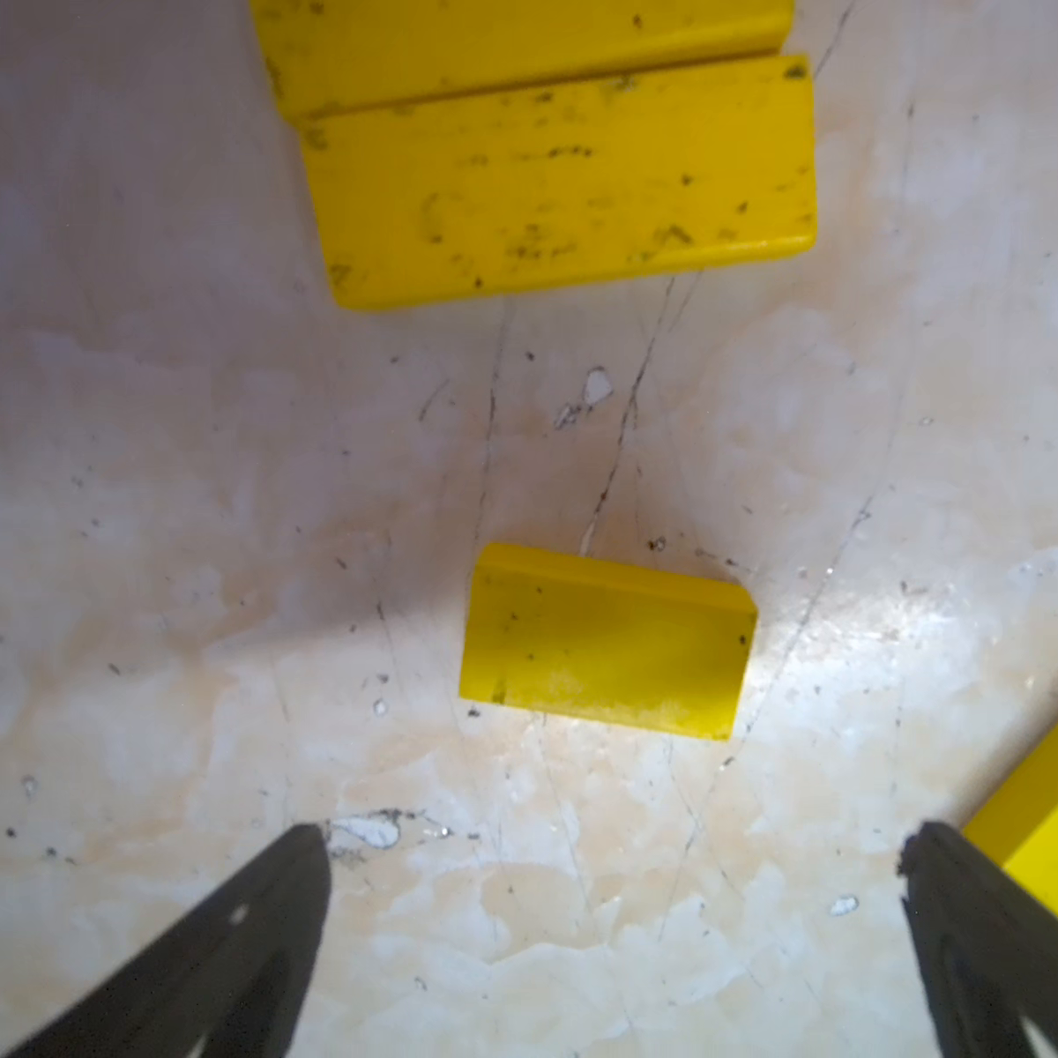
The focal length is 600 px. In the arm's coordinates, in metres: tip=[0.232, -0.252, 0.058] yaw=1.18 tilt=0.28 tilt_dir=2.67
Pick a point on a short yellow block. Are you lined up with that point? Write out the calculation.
Short yellow block: at (607, 641)
Going straight down, the gripper lands at: (611, 738)
Offset right in the image: about -0.001 m
Offset up in the image: about 0.021 m
Image right, in the arm's axes = (cos(yaw), sin(yaw)) = (cos(1.18), sin(1.18)) = (0.381, 0.925)
Image up, in the arm's axes = (-sin(yaw), cos(yaw)) = (-0.925, 0.381)
Move = offset right * image right + offset up * image up = -0.001 * (0.381, 0.925) + 0.021 * (-0.925, 0.381) = (-0.020, 0.007) m
Goal = tip + move = (0.232, -0.252) + (-0.020, 0.007) = (0.212, -0.245) m
Distance to move = sqrt((-0.020)^2 + 0.007^2) = 0.021 m
Lined up (within 0.02 m)? 0.021 >= 0.02, so no
